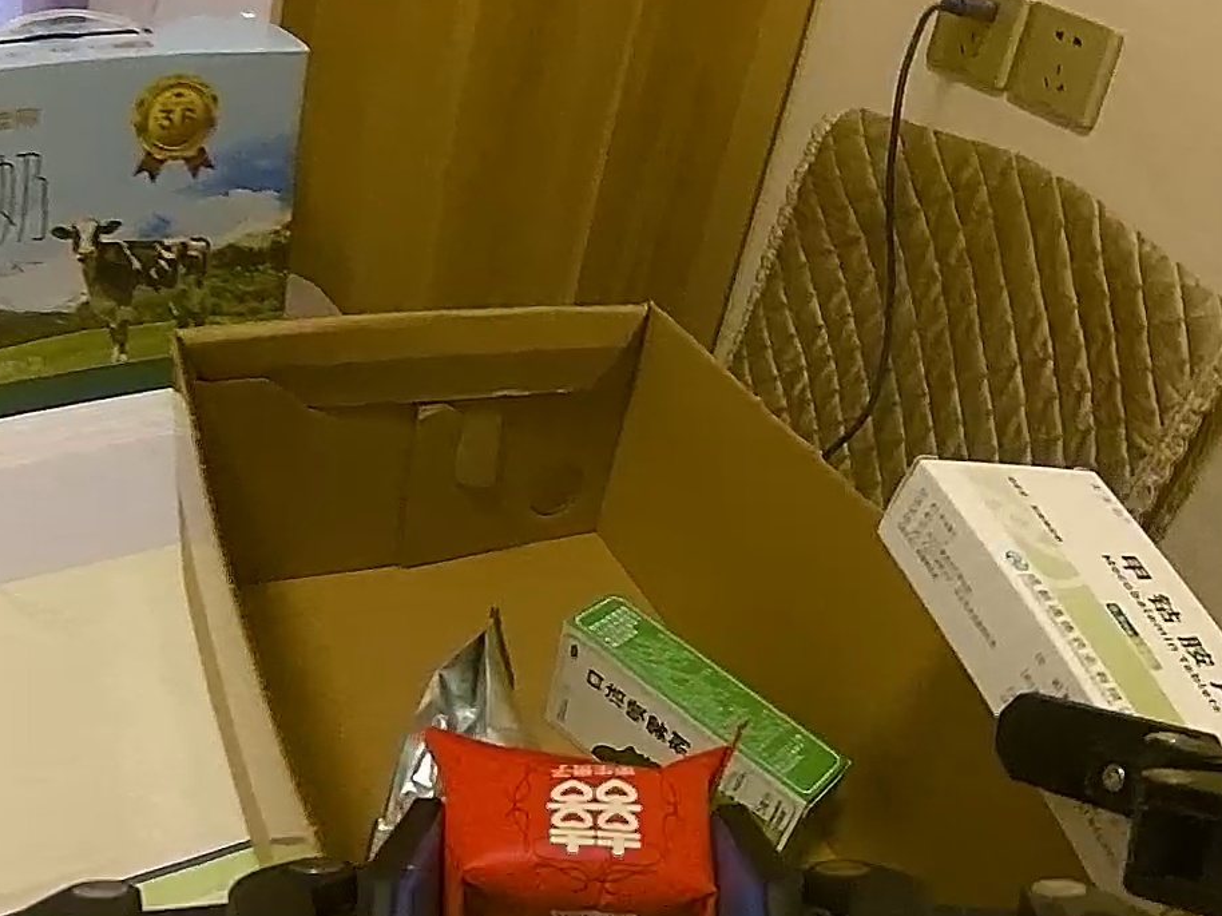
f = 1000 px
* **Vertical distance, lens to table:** 303 mm
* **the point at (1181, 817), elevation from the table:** 217 mm
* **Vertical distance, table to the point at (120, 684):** 0 mm
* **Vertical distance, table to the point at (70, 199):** 124 mm
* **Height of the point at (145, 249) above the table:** 89 mm
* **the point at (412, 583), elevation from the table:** 0 mm
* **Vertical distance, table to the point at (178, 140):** 150 mm
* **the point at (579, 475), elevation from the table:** 40 mm
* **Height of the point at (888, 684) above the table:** 84 mm
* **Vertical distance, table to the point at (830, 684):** 61 mm
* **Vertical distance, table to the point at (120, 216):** 111 mm
